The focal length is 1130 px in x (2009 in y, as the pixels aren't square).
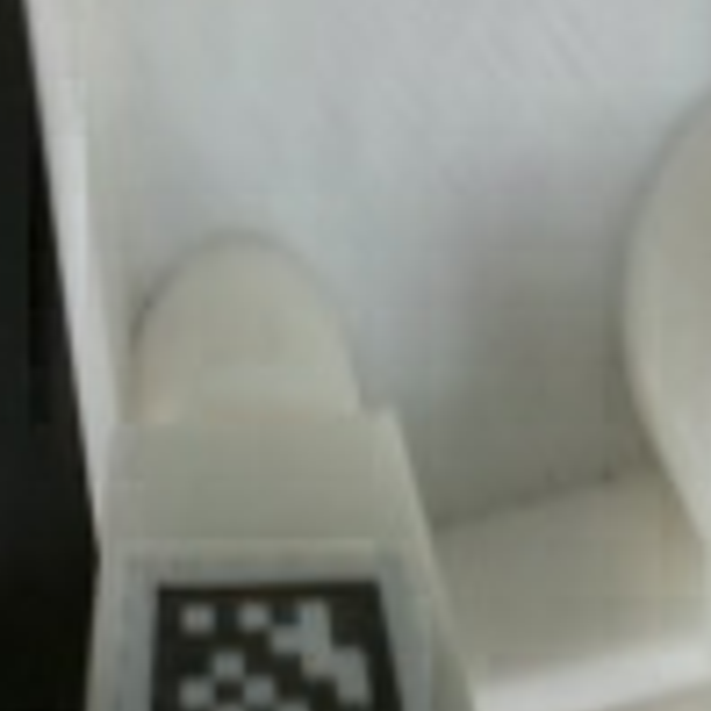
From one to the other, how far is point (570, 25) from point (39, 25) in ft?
0.227

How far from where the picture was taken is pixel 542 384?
0.520ft

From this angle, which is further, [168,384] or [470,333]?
[470,333]

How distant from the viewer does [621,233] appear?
6.12 inches

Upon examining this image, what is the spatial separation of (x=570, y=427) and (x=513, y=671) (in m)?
0.028

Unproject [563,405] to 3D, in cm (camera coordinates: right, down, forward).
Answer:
(2.8, 0.4, 16.0)

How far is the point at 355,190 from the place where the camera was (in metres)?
0.149

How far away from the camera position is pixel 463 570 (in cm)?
15.3

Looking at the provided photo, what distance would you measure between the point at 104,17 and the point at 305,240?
0.031 m

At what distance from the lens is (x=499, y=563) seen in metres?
0.154

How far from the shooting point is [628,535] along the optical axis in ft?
0.501

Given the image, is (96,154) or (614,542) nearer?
(96,154)

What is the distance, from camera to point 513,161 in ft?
0.496

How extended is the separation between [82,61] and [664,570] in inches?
3.12

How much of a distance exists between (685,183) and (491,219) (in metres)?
0.023

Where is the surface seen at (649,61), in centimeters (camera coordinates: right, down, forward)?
(3.7, -2.1, 15.1)

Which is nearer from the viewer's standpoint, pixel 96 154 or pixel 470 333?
pixel 96 154

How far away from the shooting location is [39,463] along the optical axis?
0.502 ft

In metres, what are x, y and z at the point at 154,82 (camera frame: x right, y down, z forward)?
(-0.025, -0.019, 0.142)

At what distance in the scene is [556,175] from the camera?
0.500 feet

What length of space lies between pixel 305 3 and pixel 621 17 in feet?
0.131
